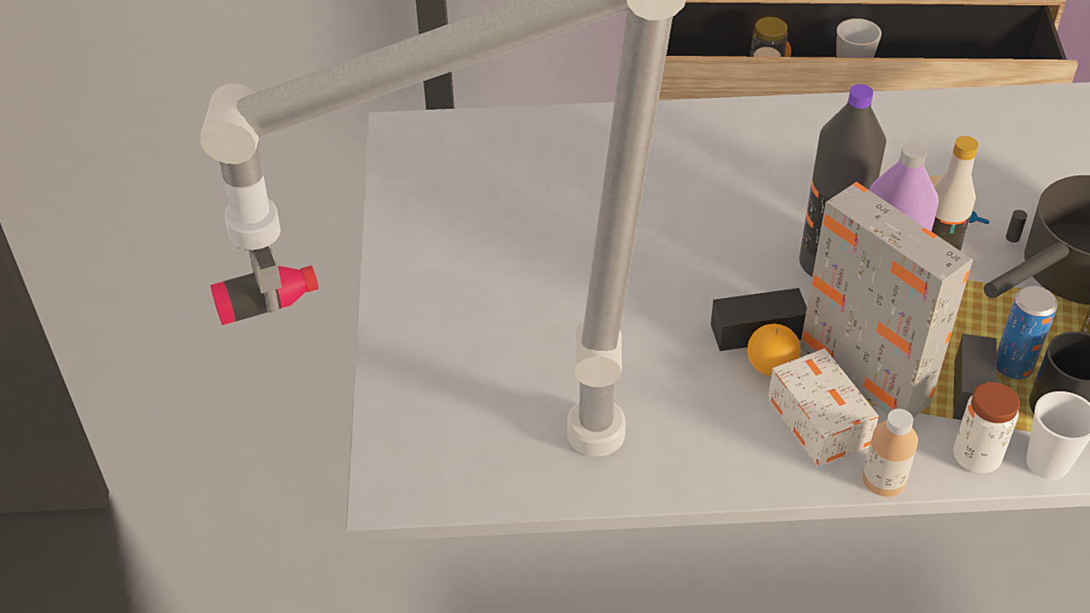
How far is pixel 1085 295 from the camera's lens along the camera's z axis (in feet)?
6.536

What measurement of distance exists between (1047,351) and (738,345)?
0.399m

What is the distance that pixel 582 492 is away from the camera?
5.901 feet

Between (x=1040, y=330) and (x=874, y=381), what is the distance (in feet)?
0.718

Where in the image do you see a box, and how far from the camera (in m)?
(754,315), 1.929 m

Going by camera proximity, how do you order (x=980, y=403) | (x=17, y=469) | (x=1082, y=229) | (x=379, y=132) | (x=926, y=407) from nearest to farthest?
(x=980, y=403) < (x=926, y=407) < (x=1082, y=229) < (x=379, y=132) < (x=17, y=469)

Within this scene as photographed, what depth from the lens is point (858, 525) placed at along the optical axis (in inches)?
101.58

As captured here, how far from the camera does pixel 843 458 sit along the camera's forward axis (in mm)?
1829

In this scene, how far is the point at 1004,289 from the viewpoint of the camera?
6.126 ft

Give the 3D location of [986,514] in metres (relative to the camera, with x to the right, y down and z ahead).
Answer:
(0.802, 0.378, 2.593)

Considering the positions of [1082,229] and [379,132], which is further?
[379,132]

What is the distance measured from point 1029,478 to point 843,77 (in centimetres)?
111.9

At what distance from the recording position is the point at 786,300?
1948 millimetres

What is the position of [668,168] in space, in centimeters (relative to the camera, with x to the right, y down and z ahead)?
(19.1, -21.5, 221.3)

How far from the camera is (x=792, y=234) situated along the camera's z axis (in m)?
2.109

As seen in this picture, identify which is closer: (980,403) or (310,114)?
(310,114)

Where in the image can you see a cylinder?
[1016,226]

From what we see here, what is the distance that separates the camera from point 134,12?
368.2cm

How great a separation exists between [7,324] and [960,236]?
1.458 meters
